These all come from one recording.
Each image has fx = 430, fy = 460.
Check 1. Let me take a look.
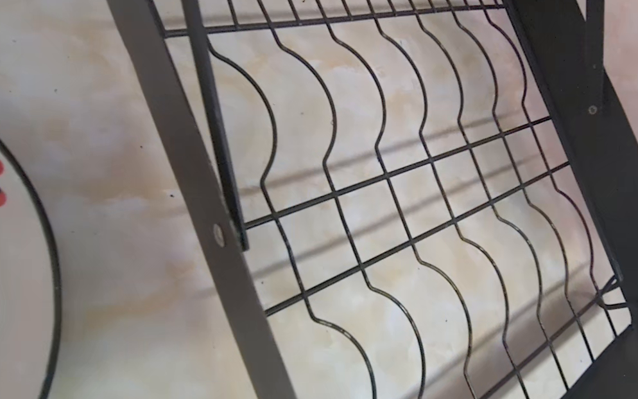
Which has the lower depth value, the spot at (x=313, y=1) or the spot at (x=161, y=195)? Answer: the spot at (x=161, y=195)
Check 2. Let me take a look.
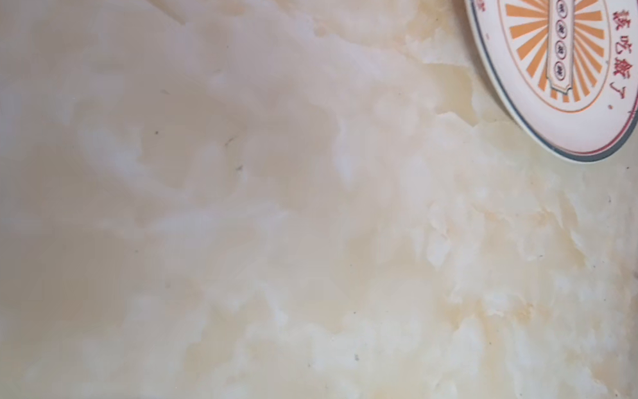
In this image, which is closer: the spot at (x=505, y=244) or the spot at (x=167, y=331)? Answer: the spot at (x=167, y=331)
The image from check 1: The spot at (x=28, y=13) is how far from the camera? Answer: 21.5 cm
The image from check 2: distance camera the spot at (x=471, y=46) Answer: 23.9 cm
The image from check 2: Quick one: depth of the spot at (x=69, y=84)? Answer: 15.6 cm
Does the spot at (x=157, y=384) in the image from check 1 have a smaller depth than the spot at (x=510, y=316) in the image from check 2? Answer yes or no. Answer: yes
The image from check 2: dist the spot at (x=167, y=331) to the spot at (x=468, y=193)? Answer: 15.8 cm
